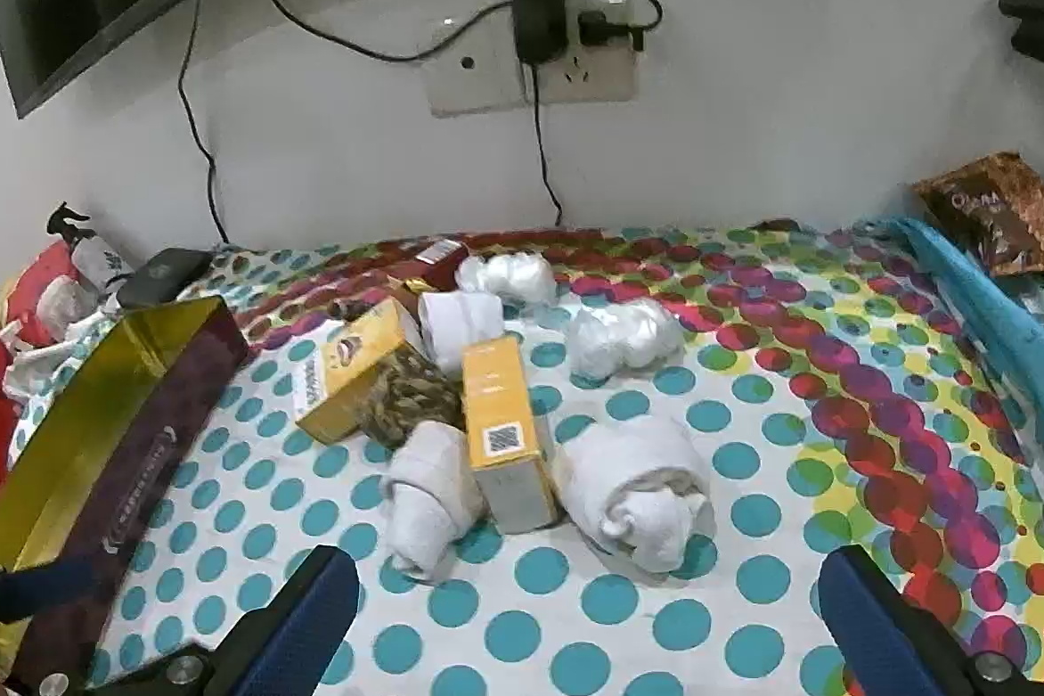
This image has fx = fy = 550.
In this wrist-camera image, is the box at x=509, y=463 farther from the camera than the wall socket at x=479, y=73 or closer to it?
[A] farther
[B] closer
B

With fingers that open to 0.7 inches, is the box at x=509, y=463 too wide for the gripper to close around it?
[A] Yes
[B] No
A

Starting at the box at x=509, y=463 in the picture, would you move down or up to reach the wall socket?
[A] up
[B] down
A

